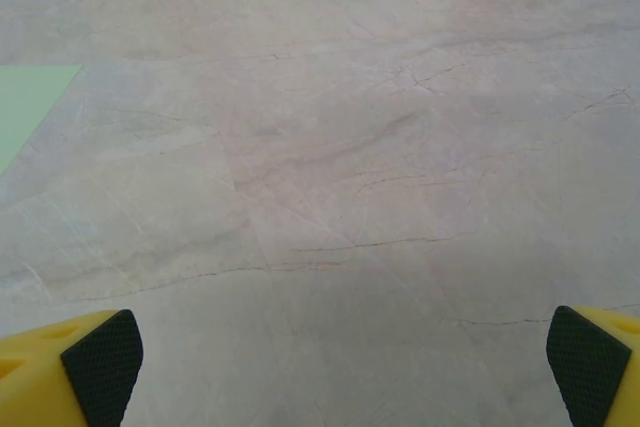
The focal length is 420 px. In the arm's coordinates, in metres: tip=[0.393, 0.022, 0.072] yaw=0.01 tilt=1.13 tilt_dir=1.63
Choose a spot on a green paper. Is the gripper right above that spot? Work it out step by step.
Green paper: pixel (29, 89)
Spot straight below the gripper: (364, 388)
Gap right in the image ≈ -0.206 m
Gap up in the image ≈ 0.176 m
Image right, in the arm's axes = (cos(yaw), sin(yaw)) = (cos(0.01), sin(0.01)) = (1.000, 0.010)
Image up, in the arm's axes = (-sin(yaw), cos(yaw)) = (-0.010, 1.000)
Move = gap right × image right + gap up × image up = -0.206 × (1.000, 0.010) + 0.176 × (-0.010, 1.000) = (-0.208, 0.174) m
New position = tip + move = (0.393, 0.022) + (-0.208, 0.174) = (0.185, 0.196) m
Distance to move = √((-0.208)² + 0.174²) = 0.271 m
Lined up (within 0.02 m)? 0.271 ≥ 0.02, so no
